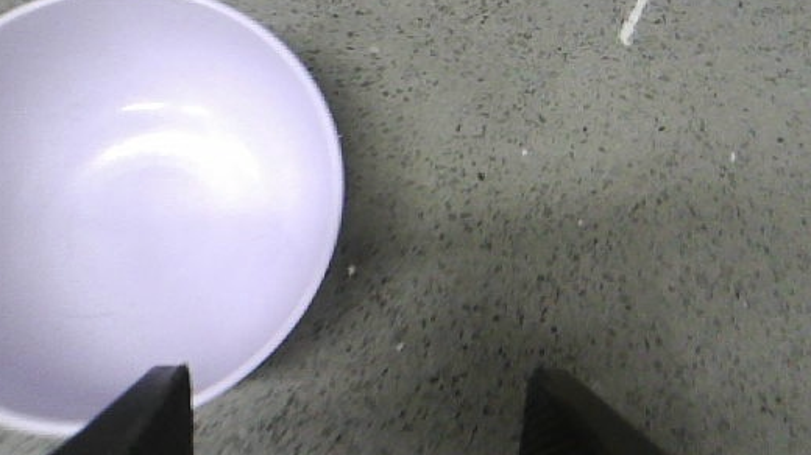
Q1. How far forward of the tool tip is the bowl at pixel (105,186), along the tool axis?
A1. About 15.8 centimeters.

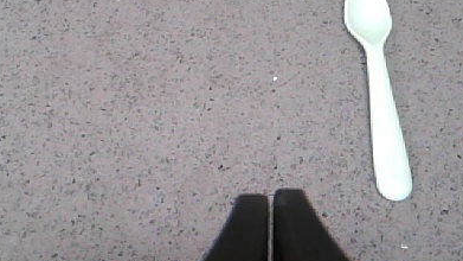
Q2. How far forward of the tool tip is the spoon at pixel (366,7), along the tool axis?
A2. About 29.1 centimeters.

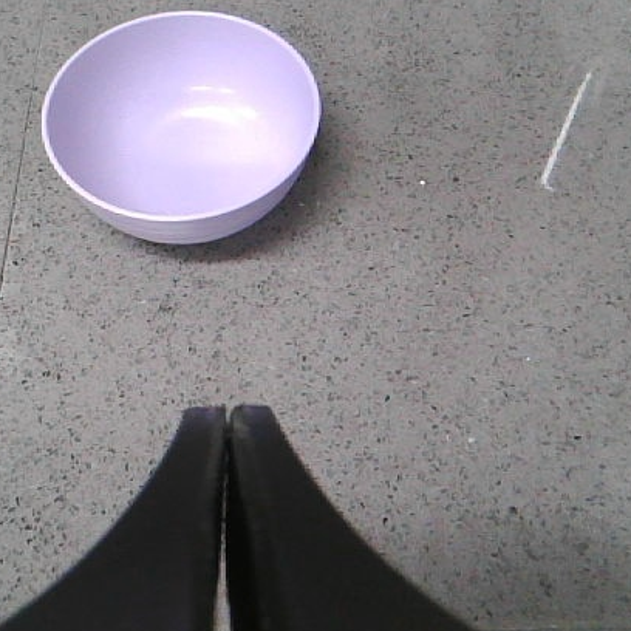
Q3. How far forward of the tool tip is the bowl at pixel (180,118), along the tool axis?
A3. About 31.9 centimeters.

